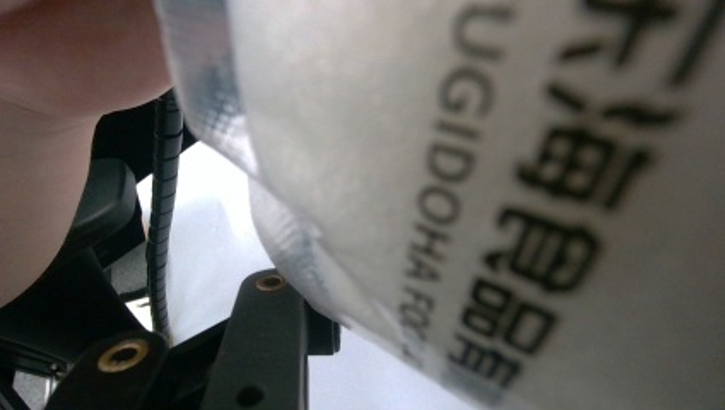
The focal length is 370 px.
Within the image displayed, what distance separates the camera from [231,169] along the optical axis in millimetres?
377

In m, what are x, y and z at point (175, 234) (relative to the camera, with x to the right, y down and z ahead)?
(-0.176, 0.029, 0.350)

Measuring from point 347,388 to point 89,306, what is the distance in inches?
9.43

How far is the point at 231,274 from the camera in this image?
29.5 cm

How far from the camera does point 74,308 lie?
0.978 ft

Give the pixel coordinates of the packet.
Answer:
(477,171)

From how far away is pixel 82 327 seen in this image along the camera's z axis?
1.010 ft

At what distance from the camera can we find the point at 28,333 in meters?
0.286

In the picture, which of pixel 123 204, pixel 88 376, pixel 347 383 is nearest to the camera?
pixel 88 376

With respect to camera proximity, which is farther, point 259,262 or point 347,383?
point 259,262

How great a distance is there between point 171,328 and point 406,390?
7.53 inches

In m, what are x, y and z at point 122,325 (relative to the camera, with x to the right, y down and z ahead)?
(-0.216, 0.109, 0.332)

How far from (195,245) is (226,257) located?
0.043 meters

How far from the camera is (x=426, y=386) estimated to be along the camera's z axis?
19.5 centimetres

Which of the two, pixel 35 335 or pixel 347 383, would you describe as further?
pixel 35 335

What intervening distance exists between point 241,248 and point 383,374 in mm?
161

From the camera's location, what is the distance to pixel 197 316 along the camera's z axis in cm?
28.2

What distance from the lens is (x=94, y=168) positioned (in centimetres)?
29.0
